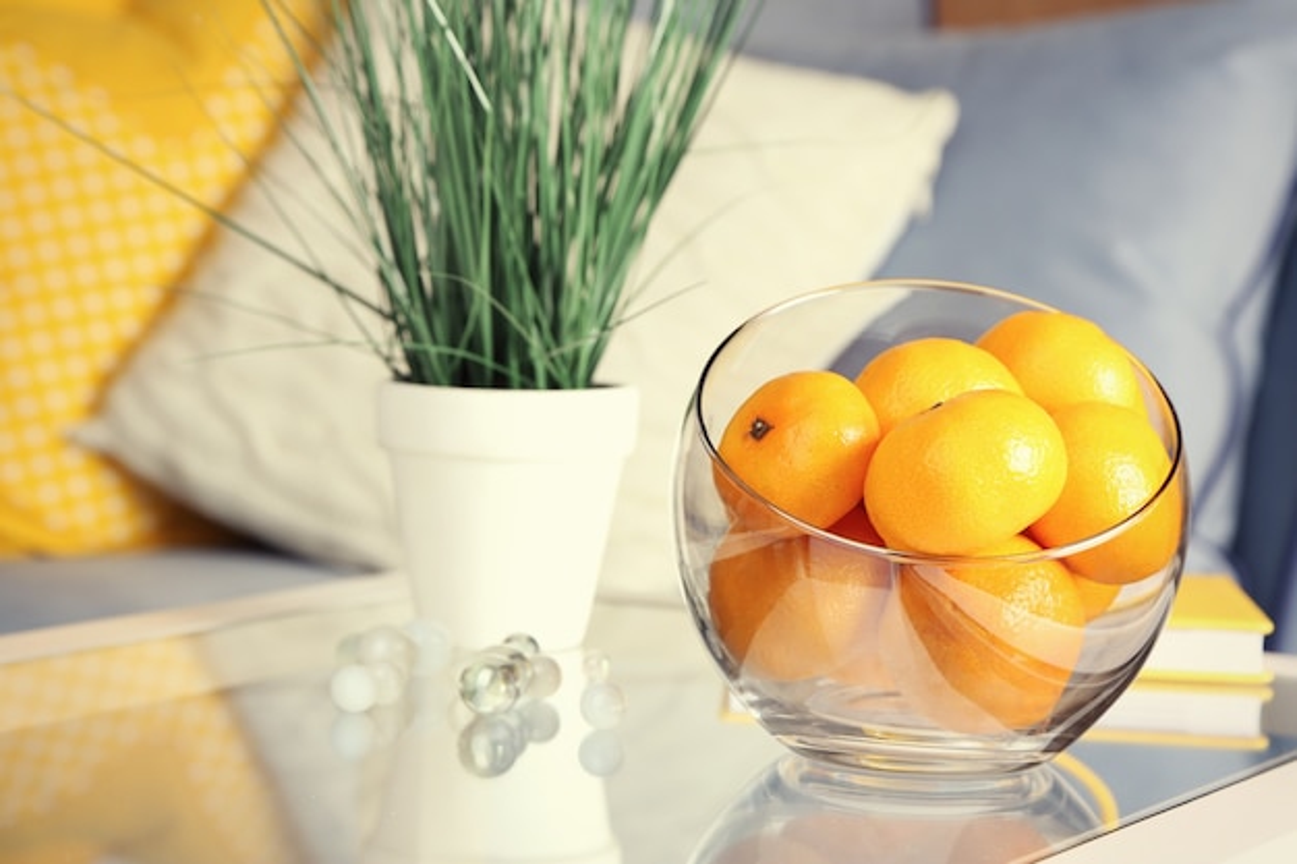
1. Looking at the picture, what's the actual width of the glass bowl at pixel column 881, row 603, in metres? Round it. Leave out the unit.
0.17
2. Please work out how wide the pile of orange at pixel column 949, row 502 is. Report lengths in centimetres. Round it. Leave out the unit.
15
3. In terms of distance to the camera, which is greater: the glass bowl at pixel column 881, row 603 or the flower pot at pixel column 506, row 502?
flower pot
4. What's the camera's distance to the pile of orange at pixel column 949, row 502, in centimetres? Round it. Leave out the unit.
77
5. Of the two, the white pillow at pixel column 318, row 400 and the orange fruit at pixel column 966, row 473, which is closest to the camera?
orange fruit
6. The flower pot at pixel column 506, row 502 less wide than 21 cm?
yes
